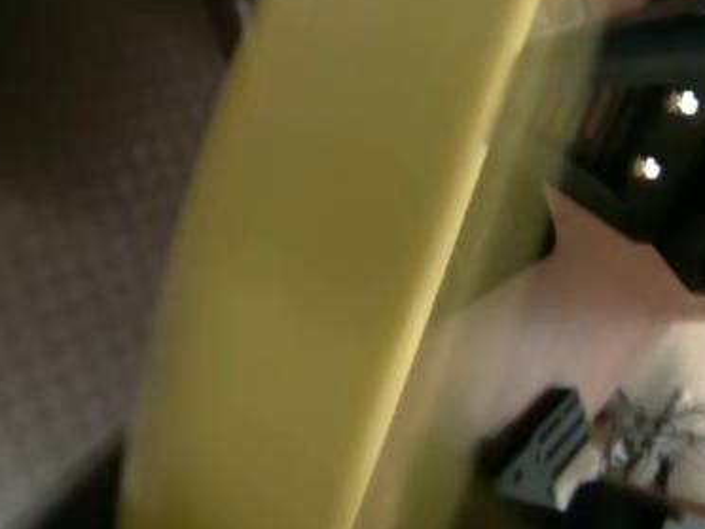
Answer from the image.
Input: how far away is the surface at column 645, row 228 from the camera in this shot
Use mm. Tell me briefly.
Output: 197 mm.
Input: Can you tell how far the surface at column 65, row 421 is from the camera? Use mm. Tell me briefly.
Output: Approximately 340 mm.
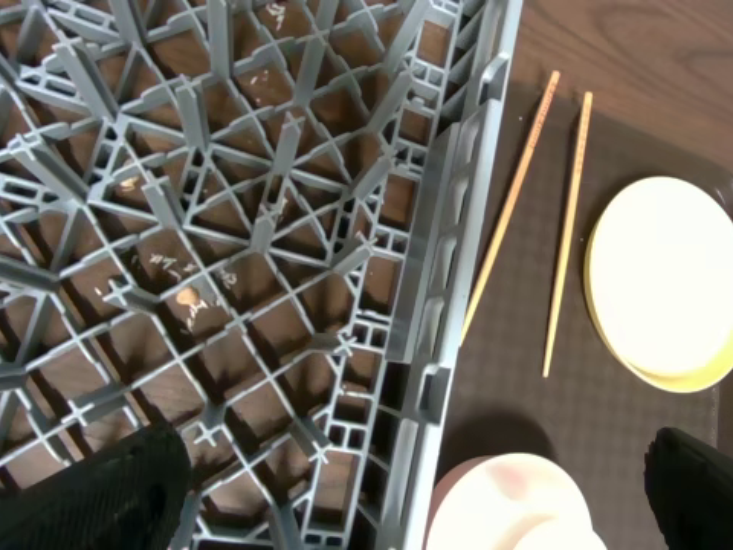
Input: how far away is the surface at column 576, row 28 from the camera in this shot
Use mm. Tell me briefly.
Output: 434 mm.
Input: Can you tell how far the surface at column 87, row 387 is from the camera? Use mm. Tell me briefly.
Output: Approximately 301 mm.
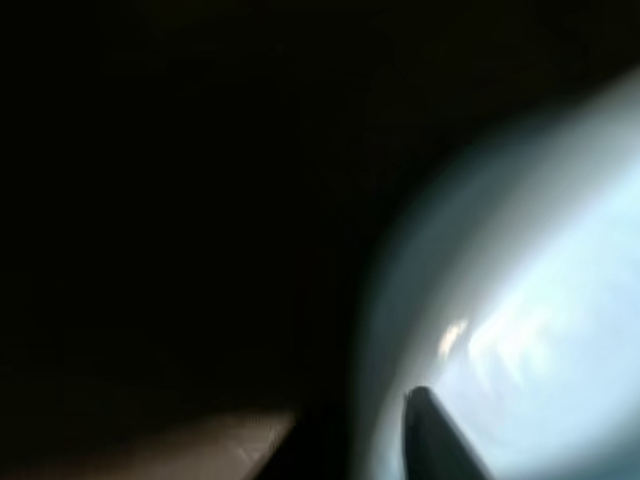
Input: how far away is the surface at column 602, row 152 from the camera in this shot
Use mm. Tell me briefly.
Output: 107 mm.
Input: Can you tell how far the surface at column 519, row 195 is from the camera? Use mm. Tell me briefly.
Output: Approximately 106 mm.
